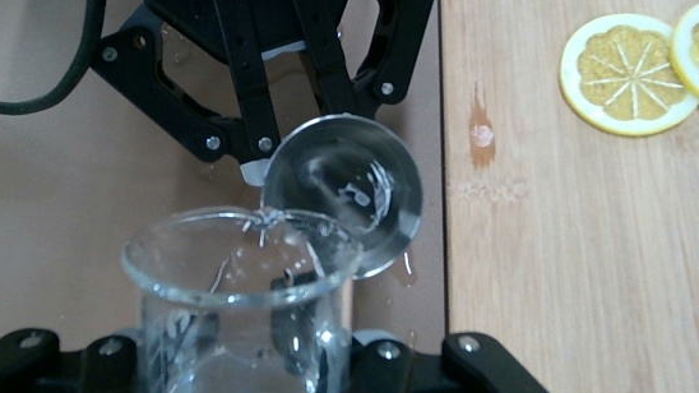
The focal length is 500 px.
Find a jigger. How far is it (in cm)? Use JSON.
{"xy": [346, 188], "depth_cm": 15.2}
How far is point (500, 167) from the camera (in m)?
0.23
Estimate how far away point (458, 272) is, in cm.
22.0
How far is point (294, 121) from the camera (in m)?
0.28
